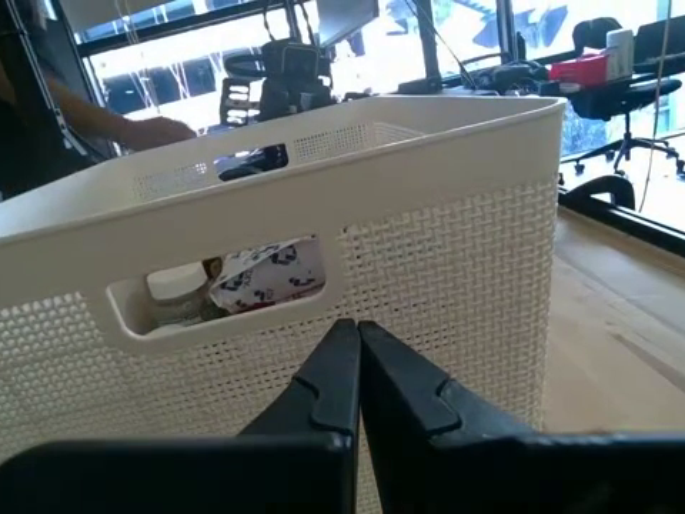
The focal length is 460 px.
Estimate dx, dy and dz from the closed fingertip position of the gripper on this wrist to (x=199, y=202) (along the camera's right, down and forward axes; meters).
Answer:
(-0.054, -0.038, 0.047)

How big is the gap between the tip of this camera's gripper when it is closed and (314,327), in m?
0.079

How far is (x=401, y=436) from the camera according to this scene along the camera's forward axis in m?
0.070

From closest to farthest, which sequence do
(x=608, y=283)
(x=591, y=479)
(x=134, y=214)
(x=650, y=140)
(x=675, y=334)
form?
(x=591, y=479)
(x=134, y=214)
(x=675, y=334)
(x=608, y=283)
(x=650, y=140)

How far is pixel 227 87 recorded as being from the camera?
54.6 centimetres

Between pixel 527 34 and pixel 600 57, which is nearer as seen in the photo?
pixel 600 57

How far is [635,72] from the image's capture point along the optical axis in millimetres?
2469

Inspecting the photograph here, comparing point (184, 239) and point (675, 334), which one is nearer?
point (184, 239)

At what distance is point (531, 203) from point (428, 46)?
1.403 metres

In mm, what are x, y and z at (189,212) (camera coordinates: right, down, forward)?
(-53, -15, 157)

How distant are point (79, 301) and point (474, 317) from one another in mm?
157

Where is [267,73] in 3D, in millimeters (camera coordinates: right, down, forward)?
(-93, -225, 562)

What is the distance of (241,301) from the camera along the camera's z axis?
0.348 meters

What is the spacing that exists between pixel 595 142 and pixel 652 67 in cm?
118.2

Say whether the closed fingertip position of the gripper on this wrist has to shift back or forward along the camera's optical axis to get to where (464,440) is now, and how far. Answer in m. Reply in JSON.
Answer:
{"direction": "back", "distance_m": 0.053}

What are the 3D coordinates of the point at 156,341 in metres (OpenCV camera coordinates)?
(-0.073, 0.033, 0.177)

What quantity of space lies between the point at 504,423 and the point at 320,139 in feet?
1.437

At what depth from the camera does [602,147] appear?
11.713ft

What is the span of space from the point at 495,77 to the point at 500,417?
307.4 cm

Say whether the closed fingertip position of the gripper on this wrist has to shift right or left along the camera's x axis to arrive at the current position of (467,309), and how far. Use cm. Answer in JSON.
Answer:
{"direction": "right", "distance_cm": 4.7}

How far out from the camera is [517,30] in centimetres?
358.0

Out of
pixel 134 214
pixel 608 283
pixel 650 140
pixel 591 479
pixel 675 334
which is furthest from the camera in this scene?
pixel 650 140

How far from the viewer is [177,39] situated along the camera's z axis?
3504mm

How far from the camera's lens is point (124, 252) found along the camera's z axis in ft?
0.523

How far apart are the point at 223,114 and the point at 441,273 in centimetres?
44.4

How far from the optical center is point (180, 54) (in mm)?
3537

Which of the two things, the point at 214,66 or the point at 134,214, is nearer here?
the point at 134,214
